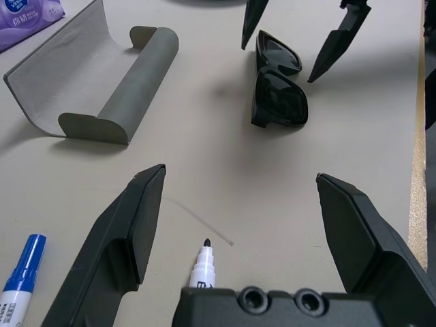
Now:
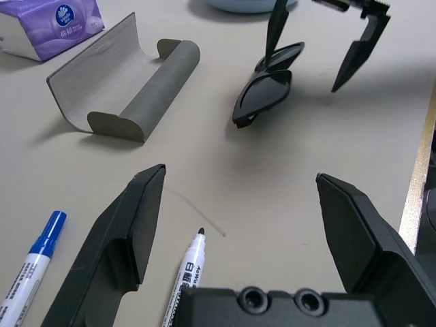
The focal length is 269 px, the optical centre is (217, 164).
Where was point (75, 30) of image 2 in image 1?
[31, 18]
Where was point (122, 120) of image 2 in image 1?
[101, 121]
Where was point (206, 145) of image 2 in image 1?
[197, 143]
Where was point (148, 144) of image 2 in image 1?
[132, 147]
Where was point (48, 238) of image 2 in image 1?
[26, 269]
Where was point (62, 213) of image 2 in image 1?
[40, 236]
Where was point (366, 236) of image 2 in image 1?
on the gripper
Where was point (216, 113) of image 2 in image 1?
[204, 107]
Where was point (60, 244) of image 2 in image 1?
[41, 273]
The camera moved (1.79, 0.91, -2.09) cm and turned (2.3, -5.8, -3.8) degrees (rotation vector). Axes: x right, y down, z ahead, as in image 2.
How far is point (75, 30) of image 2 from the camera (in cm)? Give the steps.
Match in image 1: (31, 18)
Lens distortion: small
Corrected for the turn = (31, 18) rotated by (-2.3, 5.8, 3.8) degrees = (81, 30)
Disparity in x = 81 − 75 = 6 px, too small to triangulate
Depth by eye ≈ 38.7 cm
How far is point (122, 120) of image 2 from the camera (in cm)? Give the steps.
Match in image 1: (101, 121)
Lens distortion: small
Corrected for the turn = (101, 121) rotated by (-2.3, 5.8, 3.8) degrees = (135, 127)
Disparity in x = 135 − 122 = 13 px
Pixels from centre = 135 − 217 = -82 px
Depth = (focal length × move right − pixels from centre × move ahead) ÷ disparity = (269 × 1.79 − (-82) × (-2.09)) ÷ 13 = (481.51 − 171.38) ÷ 13 = 310.13 ÷ 13 = 23.9 cm
